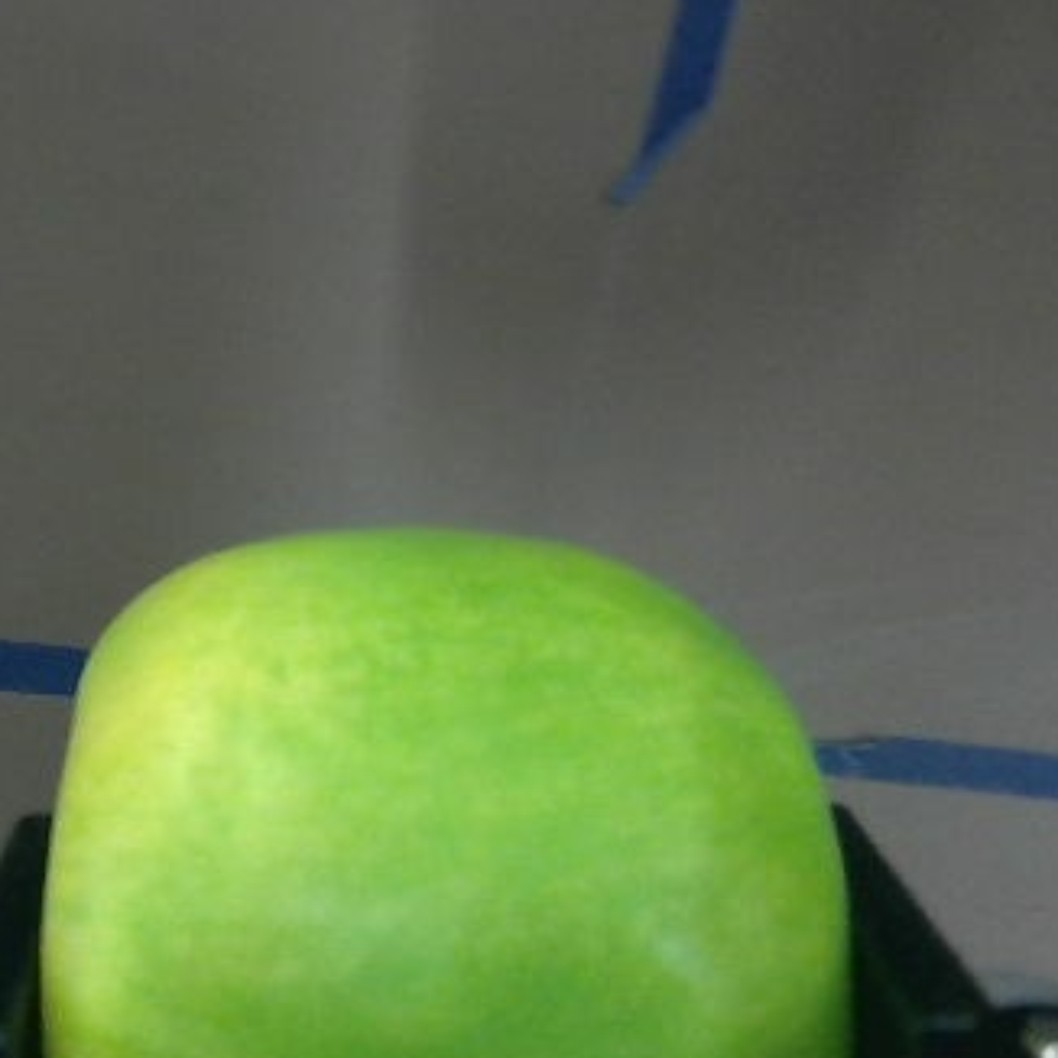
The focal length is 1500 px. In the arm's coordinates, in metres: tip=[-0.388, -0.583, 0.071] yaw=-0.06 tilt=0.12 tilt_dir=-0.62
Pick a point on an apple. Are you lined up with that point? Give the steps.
Apple: at (439, 816)
Going straight down, the gripper lands at: (424, 873)
Error right in the picture ≈ -0.002 m
Error up in the picture ≈ 0.016 m
Picture right, in the arm's axes = (cos(yaw), sin(yaw)) = (cos(-0.06), sin(-0.06)) = (0.998, -0.060)
Picture up, in the arm's axes = (-sin(yaw), cos(yaw)) = (0.060, 0.998)
Move = error right · picture right + error up · picture up = -0.002 · (0.998, -0.060) + 0.016 · (0.060, 0.998) = (-0.001, 0.016) m
Target = tip + move = (-0.388, -0.583) + (-0.001, 0.016) = (-0.389, -0.567) m
Distance to move = √((-0.001)² + 0.016²) = 0.016 m
Lined up (within 0.02 m)? 0.016 < 0.02, so yes
